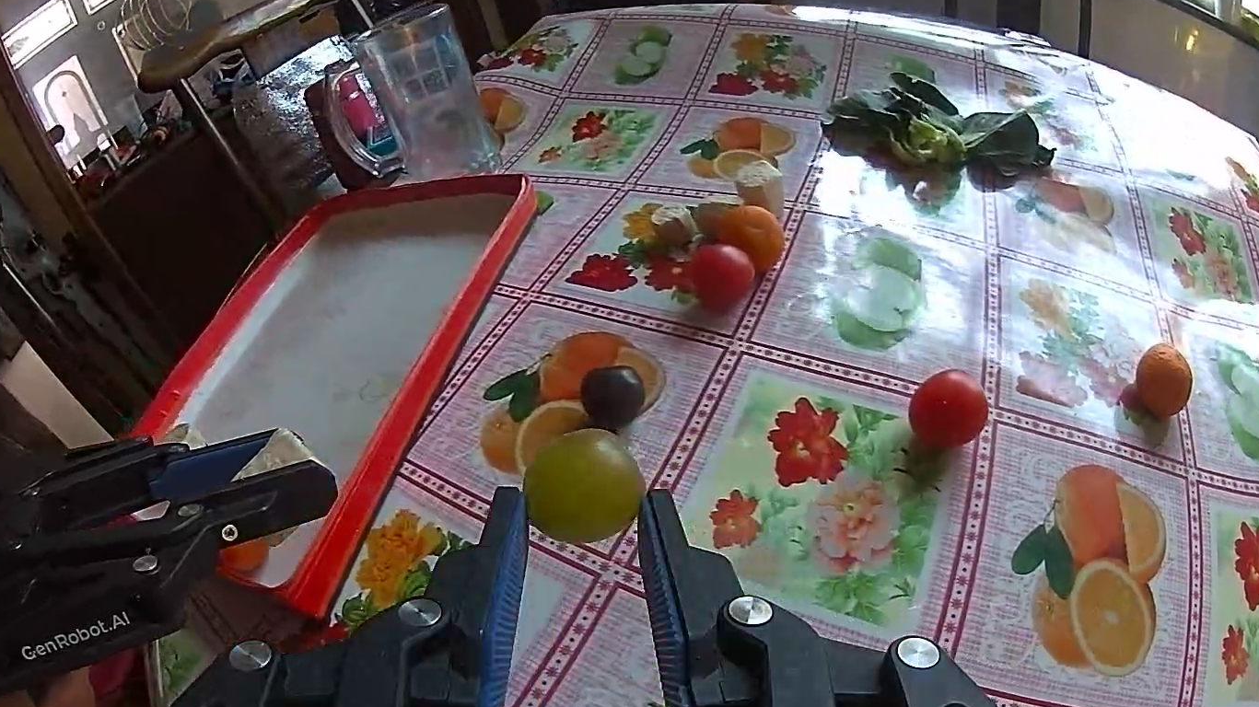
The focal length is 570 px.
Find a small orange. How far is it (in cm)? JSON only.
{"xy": [750, 229], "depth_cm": 27.4}
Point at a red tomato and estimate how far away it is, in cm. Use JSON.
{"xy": [950, 408], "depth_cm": 18.2}
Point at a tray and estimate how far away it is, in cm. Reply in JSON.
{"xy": [335, 341], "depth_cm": 33.7}
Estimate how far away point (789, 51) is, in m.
0.424
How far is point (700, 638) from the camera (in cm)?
7.5
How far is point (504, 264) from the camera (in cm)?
34.9
